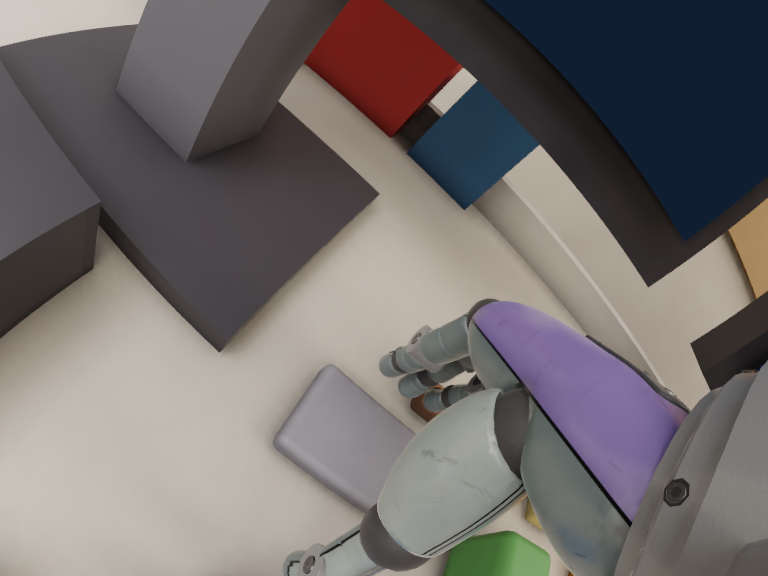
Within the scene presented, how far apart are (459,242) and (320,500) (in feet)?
1.09

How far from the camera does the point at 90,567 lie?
0.09 m

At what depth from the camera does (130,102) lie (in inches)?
8.04

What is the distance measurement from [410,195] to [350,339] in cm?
22.9

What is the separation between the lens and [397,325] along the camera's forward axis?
0.29m

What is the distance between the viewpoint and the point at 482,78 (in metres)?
0.18

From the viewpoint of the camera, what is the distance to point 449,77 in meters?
0.44

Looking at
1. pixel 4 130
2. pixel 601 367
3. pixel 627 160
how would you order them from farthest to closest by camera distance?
pixel 627 160
pixel 4 130
pixel 601 367

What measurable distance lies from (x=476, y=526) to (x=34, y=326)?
7.45 inches

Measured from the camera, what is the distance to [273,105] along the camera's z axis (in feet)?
0.84

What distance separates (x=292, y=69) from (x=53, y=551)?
0.985 feet

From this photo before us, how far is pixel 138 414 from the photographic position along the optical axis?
139 mm

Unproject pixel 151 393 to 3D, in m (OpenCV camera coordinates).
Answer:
(-0.106, 0.048, 0.148)

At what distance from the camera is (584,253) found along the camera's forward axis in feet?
3.68

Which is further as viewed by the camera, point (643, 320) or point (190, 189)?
point (643, 320)

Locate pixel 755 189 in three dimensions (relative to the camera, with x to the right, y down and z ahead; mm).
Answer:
(218, -58, 144)

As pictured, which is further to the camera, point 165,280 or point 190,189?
point 190,189

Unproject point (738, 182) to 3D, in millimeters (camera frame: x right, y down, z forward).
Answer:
(185, -55, 134)

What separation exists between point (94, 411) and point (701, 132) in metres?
0.31

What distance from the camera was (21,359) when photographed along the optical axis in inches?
4.38

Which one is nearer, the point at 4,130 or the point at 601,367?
the point at 601,367

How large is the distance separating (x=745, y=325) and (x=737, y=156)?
236 mm

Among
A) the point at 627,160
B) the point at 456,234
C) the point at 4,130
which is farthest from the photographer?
the point at 456,234
